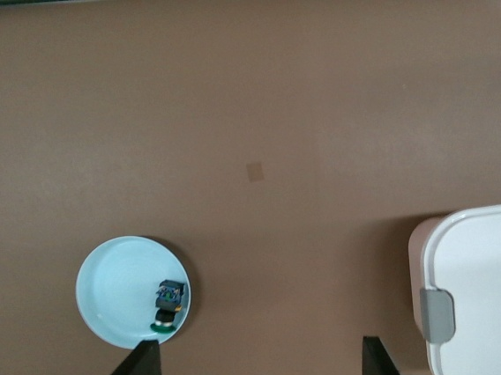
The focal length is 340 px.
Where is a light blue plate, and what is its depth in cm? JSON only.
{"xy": [122, 273], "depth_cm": 55.7}
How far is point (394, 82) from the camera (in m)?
0.52
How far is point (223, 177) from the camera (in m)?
0.54
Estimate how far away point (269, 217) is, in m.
0.54
